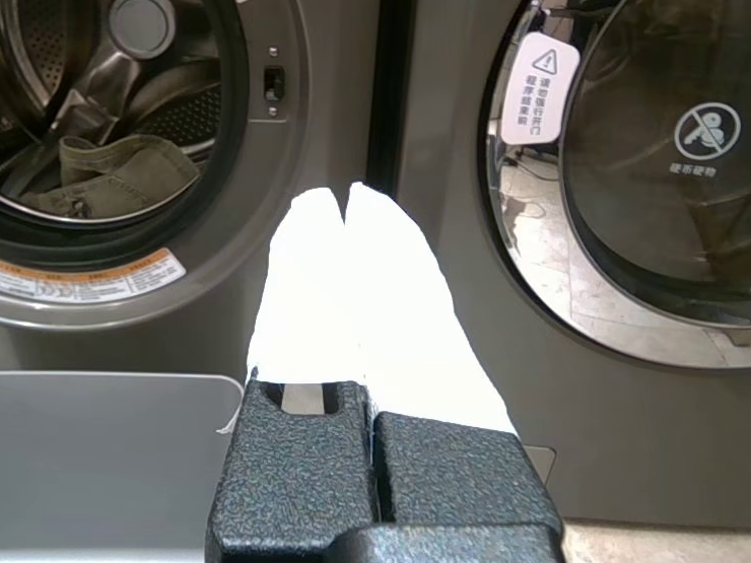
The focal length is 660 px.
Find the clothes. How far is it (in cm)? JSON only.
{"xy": [114, 176], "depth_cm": 86.9}
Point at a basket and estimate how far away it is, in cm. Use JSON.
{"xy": [43, 445], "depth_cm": 74.9}
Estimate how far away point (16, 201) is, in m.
0.871
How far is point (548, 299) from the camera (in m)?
0.701
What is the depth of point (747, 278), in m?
0.691
